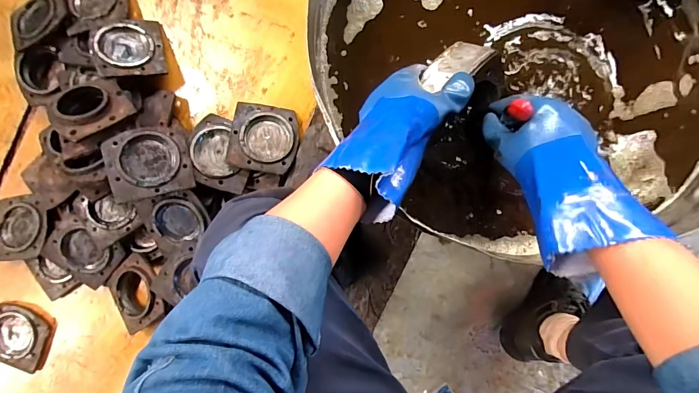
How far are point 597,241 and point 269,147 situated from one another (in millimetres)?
641

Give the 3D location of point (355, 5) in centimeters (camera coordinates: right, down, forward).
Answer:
(0.8, -26.9, 51.2)

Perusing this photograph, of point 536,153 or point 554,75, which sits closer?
point 536,153

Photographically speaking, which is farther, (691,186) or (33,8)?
(33,8)

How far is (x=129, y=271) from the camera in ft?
2.727

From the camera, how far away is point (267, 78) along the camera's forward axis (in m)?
0.850

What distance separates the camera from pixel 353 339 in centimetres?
39.7

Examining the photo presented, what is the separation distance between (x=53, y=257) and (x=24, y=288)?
15.9 cm

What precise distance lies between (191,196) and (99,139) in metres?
0.214

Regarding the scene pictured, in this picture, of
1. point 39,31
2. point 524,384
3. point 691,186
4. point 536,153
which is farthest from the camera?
point 39,31

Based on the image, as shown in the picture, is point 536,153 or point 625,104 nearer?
point 536,153

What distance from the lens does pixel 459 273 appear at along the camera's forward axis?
75.1 cm

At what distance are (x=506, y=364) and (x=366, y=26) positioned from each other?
70.7 centimetres

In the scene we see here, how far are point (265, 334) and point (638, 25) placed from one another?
581 millimetres

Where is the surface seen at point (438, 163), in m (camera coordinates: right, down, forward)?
(0.121, -0.045, 0.497)

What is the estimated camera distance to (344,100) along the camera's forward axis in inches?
20.18

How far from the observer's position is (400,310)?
30.20 inches

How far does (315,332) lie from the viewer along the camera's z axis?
293 mm

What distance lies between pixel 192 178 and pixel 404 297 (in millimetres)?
506

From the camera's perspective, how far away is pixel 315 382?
355 mm

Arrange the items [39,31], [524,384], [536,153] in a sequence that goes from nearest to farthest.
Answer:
1. [536,153]
2. [524,384]
3. [39,31]

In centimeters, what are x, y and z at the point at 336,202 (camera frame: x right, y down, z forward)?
(-1.2, 0.5, 30.7)

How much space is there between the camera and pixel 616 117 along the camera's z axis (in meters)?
0.481
